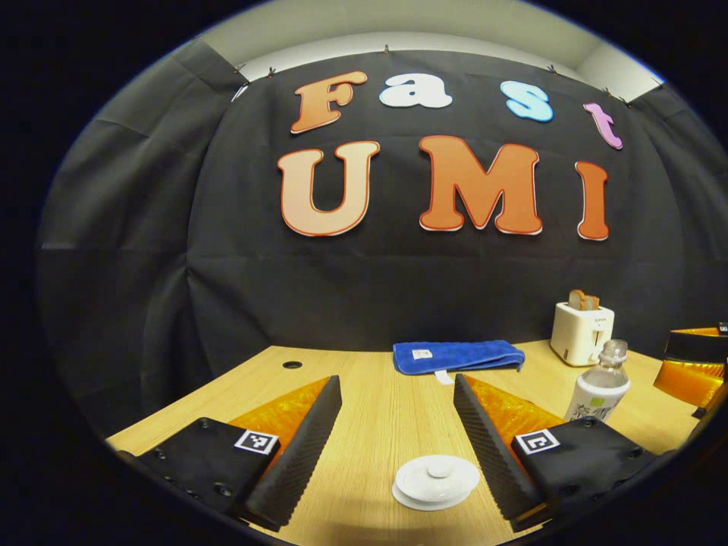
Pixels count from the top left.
Is the spot at pixel (404, 145) or is the light wooden table at (379, 410) the farther one from the camera? Answer null if you can't see it.
Answer: the spot at pixel (404, 145)
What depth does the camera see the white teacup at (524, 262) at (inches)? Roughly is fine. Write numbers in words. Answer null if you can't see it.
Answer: null
